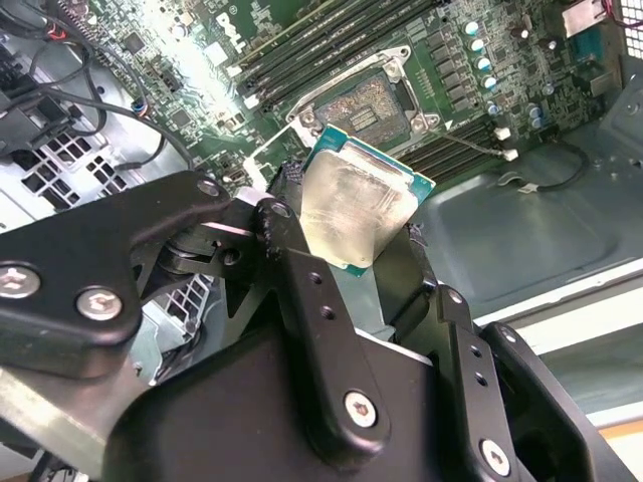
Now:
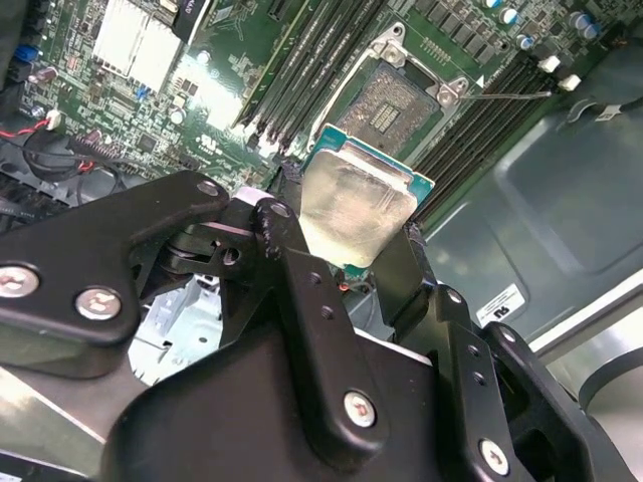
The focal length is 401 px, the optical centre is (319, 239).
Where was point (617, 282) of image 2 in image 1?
[497, 309]
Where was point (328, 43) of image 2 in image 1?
[344, 34]
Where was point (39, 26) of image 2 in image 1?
out of view
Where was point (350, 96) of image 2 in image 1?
[342, 88]
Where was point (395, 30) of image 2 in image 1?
[402, 51]
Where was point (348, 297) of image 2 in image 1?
hidden
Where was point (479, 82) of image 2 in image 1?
[447, 125]
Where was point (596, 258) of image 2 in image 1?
[486, 290]
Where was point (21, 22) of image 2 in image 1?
out of view
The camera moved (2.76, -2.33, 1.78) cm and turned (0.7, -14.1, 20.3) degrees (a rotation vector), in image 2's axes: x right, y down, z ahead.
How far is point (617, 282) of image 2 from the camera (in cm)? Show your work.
Match in image 1: (497, 309)
Lens distortion: small
Without the rotation = (497, 309) rotated by (-0.7, 14.1, -20.3) degrees = (649, 229)
Disparity in y = 229 - 282 = -53 px
Pixels from centre = 229 - 239 = -10 px
Depth = (focal length * move down - pixels from centre * move ahead) / disparity = (401 * (-2.33) - (-10) * 1.78) / (-53) = (-934.33 - (-17.8)) / (-53) = -916.53 / (-53) = 17.3 cm
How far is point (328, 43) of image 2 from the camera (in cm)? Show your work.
Match in image 1: (344, 34)
Lens distortion: small
Without the rotation = (344, 34) rotated by (-0.7, 14.1, -20.3) degrees = (369, 22)
Disparity in x = 369 - 328 = 41 px
Pixels from centre = 369 - 319 = 50 px
Depth = (focal length * move right - pixels from centre * move ahead) / disparity = (401 * 2.76 - 50 * 1.78) / 41 = (1106.76 - 89) / 41 = 1017.76 / 41 = 24.8 cm
